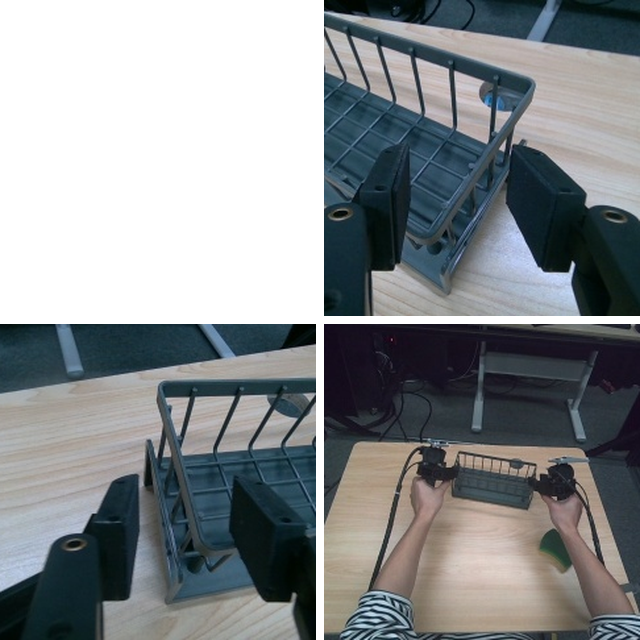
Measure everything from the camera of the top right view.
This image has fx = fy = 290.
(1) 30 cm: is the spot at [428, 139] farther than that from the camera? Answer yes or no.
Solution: no
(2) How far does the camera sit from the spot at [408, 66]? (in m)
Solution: Around 0.304 m.
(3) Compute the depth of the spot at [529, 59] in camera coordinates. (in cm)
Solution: I'd estimate 30.8 cm.
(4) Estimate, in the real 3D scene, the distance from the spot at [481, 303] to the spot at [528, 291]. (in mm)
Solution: It's about 30 mm.
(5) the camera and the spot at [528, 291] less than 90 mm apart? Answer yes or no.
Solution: no
